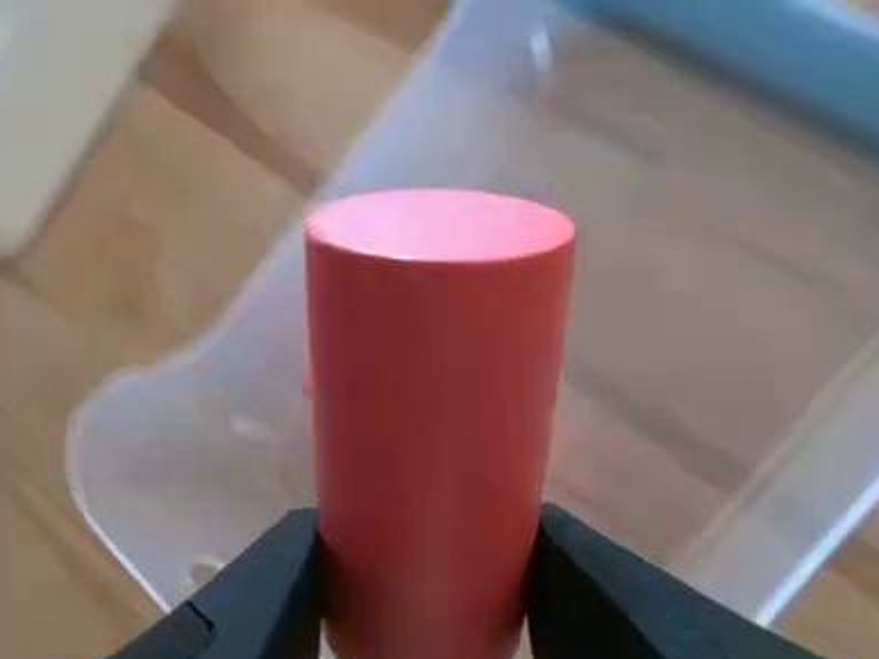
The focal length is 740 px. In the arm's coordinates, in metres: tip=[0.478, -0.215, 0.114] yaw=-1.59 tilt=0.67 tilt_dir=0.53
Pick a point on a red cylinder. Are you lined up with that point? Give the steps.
Red cylinder: pixel (437, 262)
Spot straight below the gripper: (424, 538)
Offset right in the image: about 0.015 m
Offset up in the image: about 0.025 m
Image right, in the arm's axes = (cos(yaw), sin(yaw)) = (cos(-1.59), sin(-1.59)) = (-0.019, -1.000)
Image up, in the arm's axes = (-sin(yaw), cos(yaw)) = (1.000, -0.019)
Move = offset right * image right + offset up * image up = 0.015 * (-0.019, -1.000) + 0.025 * (1.000, -0.019) = (0.025, -0.015) m
Goal = tip + move = (0.478, -0.215) + (0.025, -0.015) = (0.503, -0.230) m
Distance to move = sqrt(0.025^2 + (-0.015)^2) = 0.029 m
Lined up (within 0.02 m)? 0.029 >= 0.02, so no
